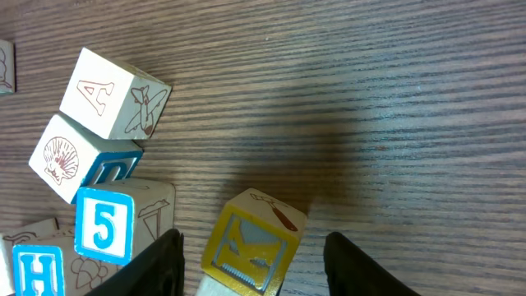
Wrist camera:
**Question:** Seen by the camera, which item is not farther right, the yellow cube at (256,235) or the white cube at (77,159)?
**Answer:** The white cube.

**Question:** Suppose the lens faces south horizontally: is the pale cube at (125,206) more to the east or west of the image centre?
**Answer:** East.

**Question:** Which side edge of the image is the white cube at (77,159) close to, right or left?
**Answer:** Left.

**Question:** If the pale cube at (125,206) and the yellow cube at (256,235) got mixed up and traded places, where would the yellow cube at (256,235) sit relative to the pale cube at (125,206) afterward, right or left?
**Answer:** Left.

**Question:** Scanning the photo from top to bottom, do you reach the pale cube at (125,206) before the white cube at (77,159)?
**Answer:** No.

